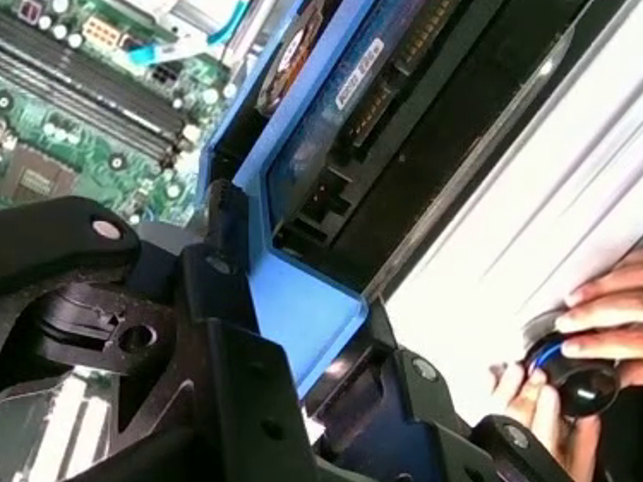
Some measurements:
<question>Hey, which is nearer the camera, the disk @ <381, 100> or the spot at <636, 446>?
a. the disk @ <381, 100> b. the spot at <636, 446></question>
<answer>a</answer>
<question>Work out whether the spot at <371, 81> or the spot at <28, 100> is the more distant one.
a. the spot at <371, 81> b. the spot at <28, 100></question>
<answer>b</answer>
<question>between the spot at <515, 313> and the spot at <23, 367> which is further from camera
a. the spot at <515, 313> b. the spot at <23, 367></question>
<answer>a</answer>
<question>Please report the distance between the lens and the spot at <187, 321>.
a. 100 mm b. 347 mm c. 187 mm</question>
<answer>a</answer>
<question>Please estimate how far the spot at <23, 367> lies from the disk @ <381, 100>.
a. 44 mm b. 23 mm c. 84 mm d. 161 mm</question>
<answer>c</answer>
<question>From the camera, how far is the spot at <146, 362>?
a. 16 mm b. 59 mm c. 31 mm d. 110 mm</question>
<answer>d</answer>
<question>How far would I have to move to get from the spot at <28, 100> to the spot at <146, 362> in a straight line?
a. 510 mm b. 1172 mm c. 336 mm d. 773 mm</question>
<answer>c</answer>
